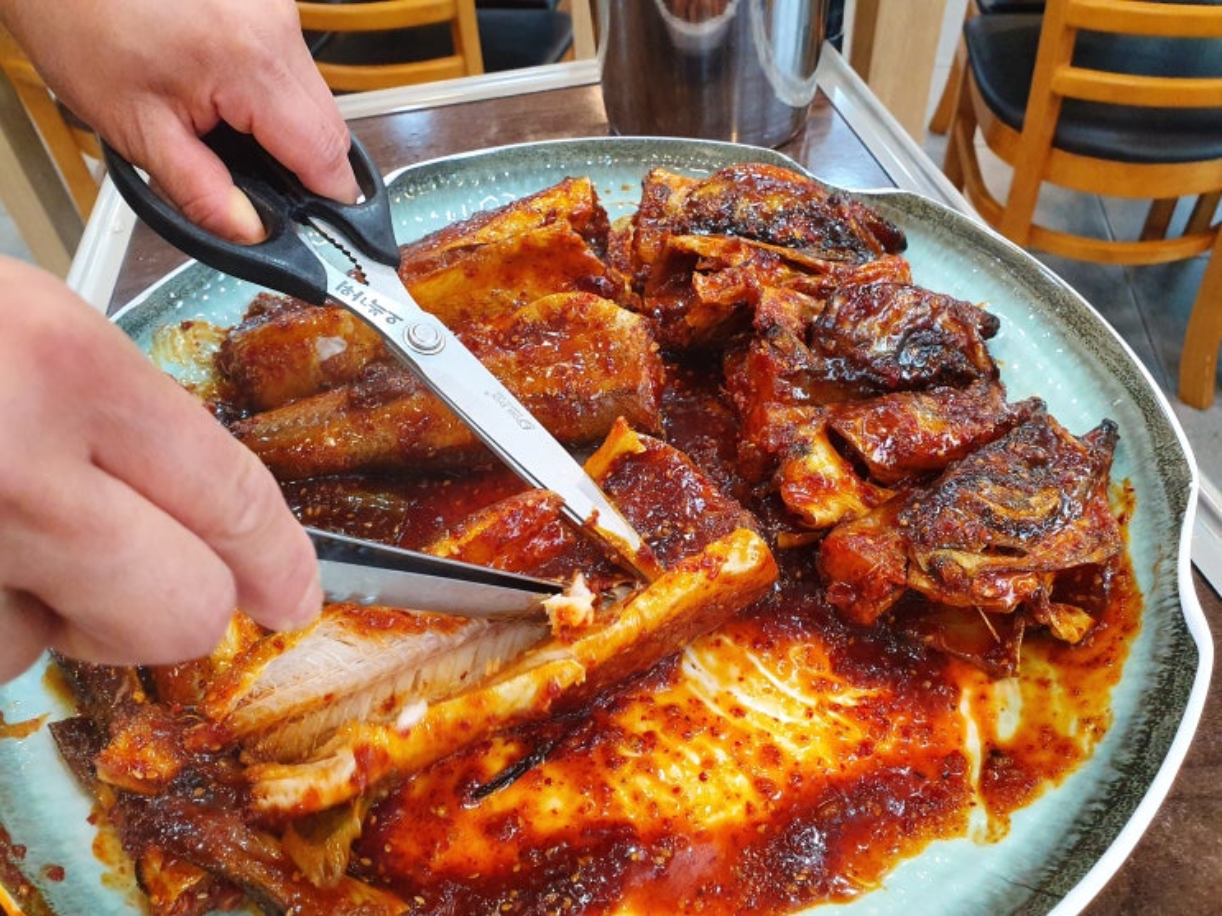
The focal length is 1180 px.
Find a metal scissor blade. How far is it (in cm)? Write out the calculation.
Location: (484, 405)
Edges: (319, 227), (655, 573)
Apparent size = √((655 - 319)² + (573 - 227)²) = 482 px
True size ≈ 16.0 cm
Distance from the camera = focal length · true size / apparent size = 1180 · 16.0 / 482 = 39.2 cm
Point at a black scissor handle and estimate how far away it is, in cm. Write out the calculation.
Location: (273, 212)
Edges: (115, 186), (392, 235)
Apparent size = √((392 - 115)² + (235 - 186)²) = 281 px
True size ≈ 9.1 cm
Distance from the camera = focal length · true size / apparent size = 1180 · 9.1 / 281 = 38.2 cm
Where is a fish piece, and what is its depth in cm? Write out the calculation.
Location: (532, 678)
Edges: (255, 806), (773, 564)
Apparent size = √((773 - 255)² + (806 - 564)²) = 572 px
True size ≈ 17.6 cm
Distance from the camera = focal length · true size / apparent size = 1180 · 17.6 / 572 = 36.3 cm
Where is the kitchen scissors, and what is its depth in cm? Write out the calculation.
Location: (379, 306)
Edges: (107, 148), (655, 563)
Apparent size = √((655 - 107)² + (563 - 148)²) = 687 px
True size ≈ 22.8 cm
Distance from the camera = focal length · true size / apparent size = 1180 · 22.8 / 687 = 39.2 cm
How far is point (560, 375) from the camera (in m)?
0.433
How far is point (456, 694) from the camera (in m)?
0.365
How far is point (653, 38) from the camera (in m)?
0.532
